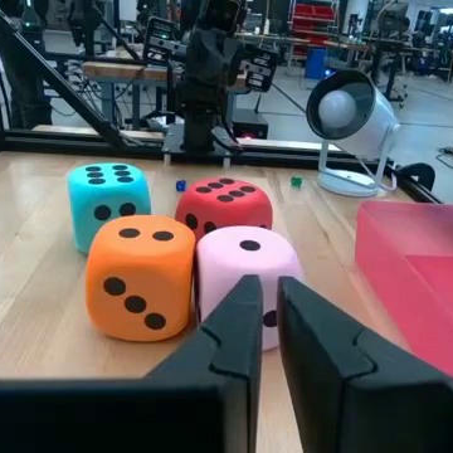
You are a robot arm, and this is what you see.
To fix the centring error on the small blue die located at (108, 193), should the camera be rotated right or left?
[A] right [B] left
B
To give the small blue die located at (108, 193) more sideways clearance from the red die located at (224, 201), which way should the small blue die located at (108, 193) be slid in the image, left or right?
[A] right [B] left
B
